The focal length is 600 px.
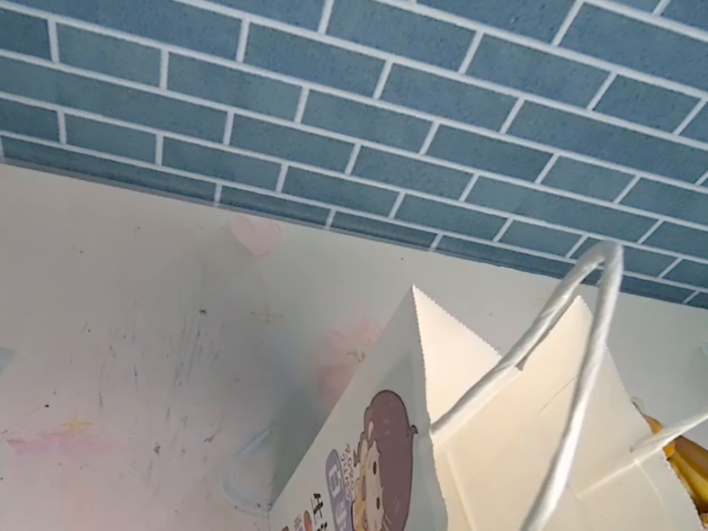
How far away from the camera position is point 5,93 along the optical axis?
564 millimetres

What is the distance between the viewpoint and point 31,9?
51.5cm

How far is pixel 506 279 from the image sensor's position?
717mm

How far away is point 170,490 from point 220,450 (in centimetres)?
5.2

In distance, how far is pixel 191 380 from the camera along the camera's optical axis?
50.9 cm

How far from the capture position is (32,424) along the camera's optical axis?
0.443 m

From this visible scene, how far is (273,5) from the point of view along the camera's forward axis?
0.526 meters

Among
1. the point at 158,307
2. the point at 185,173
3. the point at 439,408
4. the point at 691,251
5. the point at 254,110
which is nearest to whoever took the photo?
the point at 439,408

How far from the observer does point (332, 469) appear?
1.089 feet

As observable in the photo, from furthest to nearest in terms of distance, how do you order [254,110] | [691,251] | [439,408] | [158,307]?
1. [691,251]
2. [254,110]
3. [158,307]
4. [439,408]

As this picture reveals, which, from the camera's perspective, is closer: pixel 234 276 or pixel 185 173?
pixel 234 276

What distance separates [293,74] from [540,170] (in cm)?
26.7

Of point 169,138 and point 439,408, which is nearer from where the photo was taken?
point 439,408

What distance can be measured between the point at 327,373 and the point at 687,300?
1.715 feet

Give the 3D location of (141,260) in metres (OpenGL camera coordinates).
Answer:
(-0.204, 0.001, -0.572)

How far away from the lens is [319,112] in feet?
1.955

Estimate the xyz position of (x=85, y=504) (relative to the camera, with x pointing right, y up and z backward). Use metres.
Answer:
(-0.201, -0.166, -0.417)

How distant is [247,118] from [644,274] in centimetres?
50.9

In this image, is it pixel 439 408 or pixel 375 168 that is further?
pixel 375 168

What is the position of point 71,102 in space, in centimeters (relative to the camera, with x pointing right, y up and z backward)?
(-26.3, 13.6, -57.3)

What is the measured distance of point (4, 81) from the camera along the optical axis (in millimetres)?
555

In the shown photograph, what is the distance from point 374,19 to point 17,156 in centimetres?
36.9

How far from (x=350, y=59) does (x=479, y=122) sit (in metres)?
0.138
